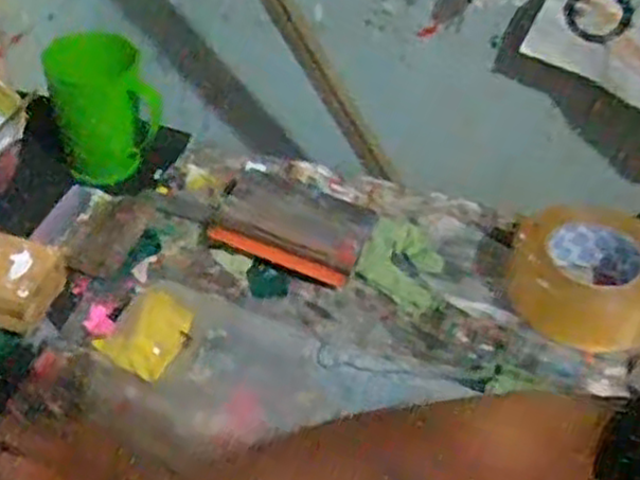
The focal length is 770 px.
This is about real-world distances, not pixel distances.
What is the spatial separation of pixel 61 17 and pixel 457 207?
2.191 ft

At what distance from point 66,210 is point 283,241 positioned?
0.205 meters

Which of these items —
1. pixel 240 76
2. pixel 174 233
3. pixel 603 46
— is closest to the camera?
pixel 174 233

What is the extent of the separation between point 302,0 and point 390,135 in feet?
0.905

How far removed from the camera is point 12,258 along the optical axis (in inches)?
23.42

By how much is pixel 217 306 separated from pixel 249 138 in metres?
0.630

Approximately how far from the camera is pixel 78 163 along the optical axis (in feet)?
2.488

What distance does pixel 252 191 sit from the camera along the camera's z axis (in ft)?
2.355

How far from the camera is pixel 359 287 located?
69.3 cm

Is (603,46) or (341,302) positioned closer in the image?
(341,302)

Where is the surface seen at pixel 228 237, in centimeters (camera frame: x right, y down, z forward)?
(-8.4, -0.2, 69.5)

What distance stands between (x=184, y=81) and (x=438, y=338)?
2.239 ft

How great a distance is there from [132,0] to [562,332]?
0.764 metres

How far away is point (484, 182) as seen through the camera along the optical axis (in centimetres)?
126.4

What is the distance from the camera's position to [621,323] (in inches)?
25.21

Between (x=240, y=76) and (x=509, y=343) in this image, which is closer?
(x=509, y=343)

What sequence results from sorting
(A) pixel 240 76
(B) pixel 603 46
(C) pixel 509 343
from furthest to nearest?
1. (A) pixel 240 76
2. (B) pixel 603 46
3. (C) pixel 509 343

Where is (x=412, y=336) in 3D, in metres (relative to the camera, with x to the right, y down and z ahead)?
(0.077, 0.081, 0.655)

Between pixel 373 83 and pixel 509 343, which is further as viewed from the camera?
pixel 373 83

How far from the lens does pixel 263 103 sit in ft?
3.830

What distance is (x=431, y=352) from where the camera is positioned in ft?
2.105

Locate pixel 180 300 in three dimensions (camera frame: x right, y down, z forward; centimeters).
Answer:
(-11.5, 5.0, 62.8)

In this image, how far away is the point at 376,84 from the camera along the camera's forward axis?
114.3 centimetres
